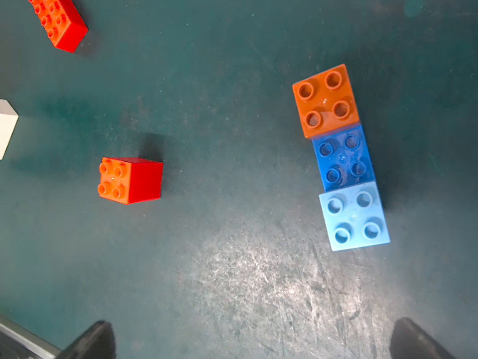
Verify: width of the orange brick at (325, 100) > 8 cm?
Nope
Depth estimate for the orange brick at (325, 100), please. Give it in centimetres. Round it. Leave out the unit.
16
